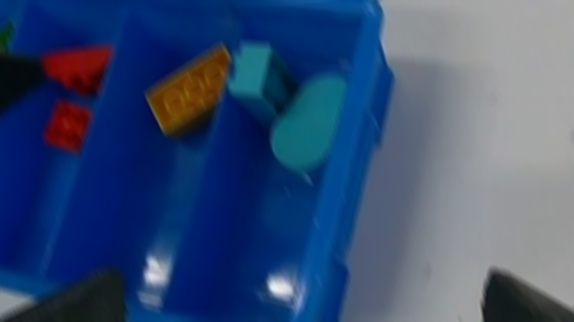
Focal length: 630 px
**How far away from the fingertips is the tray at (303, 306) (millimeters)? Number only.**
159

